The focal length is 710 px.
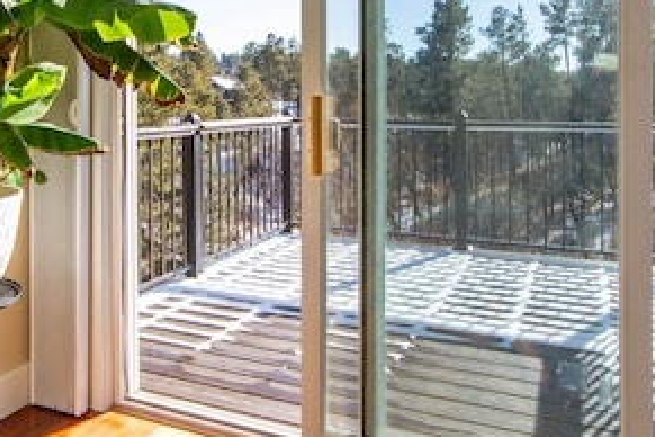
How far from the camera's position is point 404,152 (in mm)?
2140

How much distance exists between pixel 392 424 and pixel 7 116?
56.3 inches

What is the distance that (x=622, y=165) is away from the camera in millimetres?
1933

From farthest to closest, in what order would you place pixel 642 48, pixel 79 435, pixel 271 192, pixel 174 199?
1. pixel 271 192
2. pixel 174 199
3. pixel 79 435
4. pixel 642 48

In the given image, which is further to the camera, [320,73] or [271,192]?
[271,192]

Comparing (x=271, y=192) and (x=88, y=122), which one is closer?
(x=88, y=122)

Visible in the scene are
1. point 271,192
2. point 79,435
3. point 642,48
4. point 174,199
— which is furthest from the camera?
point 271,192

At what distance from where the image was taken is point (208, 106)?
4524 mm

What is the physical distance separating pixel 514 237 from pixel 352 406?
2.33 ft

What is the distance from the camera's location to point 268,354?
322cm

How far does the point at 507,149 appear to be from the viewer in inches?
80.5

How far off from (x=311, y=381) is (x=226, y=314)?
156 cm

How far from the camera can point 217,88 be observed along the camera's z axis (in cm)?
459

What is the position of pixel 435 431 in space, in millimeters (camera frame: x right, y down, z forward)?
(301, 617, 2201)

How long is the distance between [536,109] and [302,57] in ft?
2.24

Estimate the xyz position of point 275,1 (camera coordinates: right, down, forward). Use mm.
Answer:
(-304, -1245, 3971)

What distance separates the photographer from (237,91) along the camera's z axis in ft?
15.5

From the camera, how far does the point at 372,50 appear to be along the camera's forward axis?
2.11m

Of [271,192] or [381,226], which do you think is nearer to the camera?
[381,226]

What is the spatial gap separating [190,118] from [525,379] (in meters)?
2.77

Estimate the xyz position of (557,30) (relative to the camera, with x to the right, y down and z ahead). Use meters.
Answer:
(0.60, -0.51, 1.96)

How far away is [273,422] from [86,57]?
142 cm

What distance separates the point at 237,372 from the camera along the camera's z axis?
3.01m
